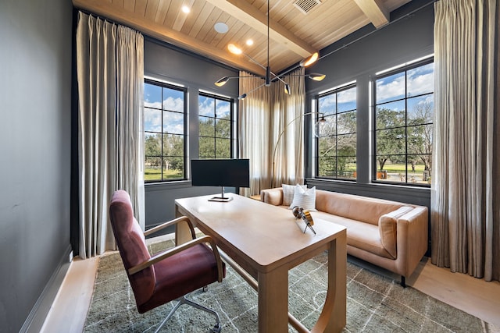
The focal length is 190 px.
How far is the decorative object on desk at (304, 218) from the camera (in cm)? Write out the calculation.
Opposite edges: (298, 206), (313, 233)
Actual size ≈ 22.2 cm
Apparent size = √((313 - 298)² + (233 - 206)²) = 31 px
Depth = focal length × actual size / apparent size = 190 × 22.2 / 31 = 136.1 cm
